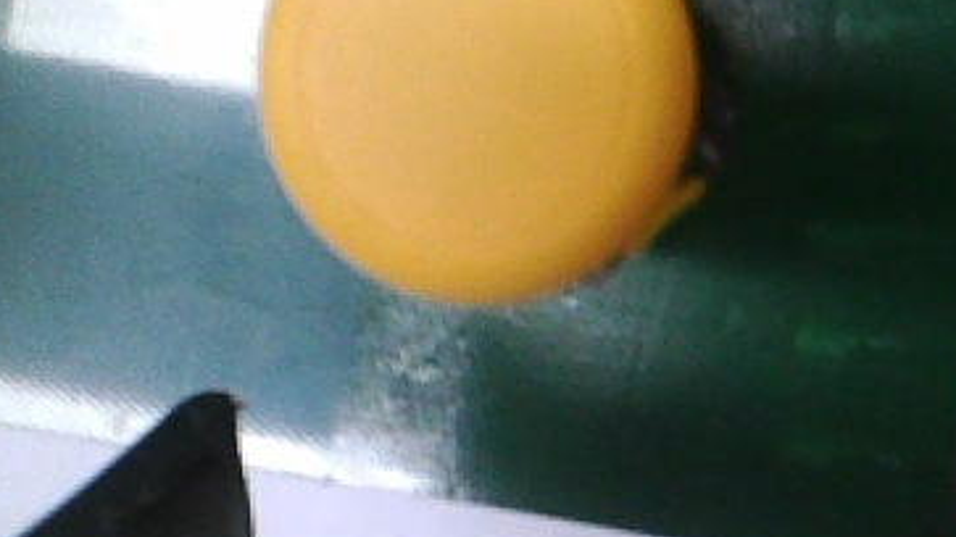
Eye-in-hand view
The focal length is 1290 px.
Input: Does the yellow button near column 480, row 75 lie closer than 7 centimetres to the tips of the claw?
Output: Yep.
